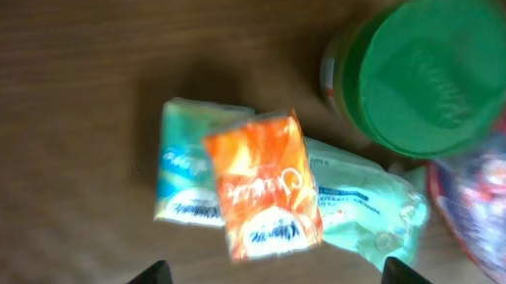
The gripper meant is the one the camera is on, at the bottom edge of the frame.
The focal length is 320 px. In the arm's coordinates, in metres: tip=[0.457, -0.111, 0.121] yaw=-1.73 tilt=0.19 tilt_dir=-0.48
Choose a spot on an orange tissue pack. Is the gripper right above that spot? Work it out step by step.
Orange tissue pack: at (257, 152)
Spot straight below the gripper: (269, 186)
Gap right in the picture ≈ -0.006 m
Gap up in the picture ≈ 0.018 m
Picture right, in the arm's axes = (cos(yaw), sin(yaw)) = (cos(-1.73), sin(-1.73)) = (-0.159, -0.987)
Picture up, in the arm's axes = (-sin(yaw), cos(yaw)) = (0.987, -0.159)
Move = gap right × picture right + gap up × picture up = -0.006 × (-0.159, -0.987) + 0.018 × (0.987, -0.159) = (0.019, 0.003) m
Goal = tip + move = (0.457, -0.111) + (0.019, 0.003) = (0.476, -0.108) m
Length of the move = √(0.019² + 0.003²) = 0.019 m
Lined up (within 0.02 m)? 0.019 < 0.02, so yes
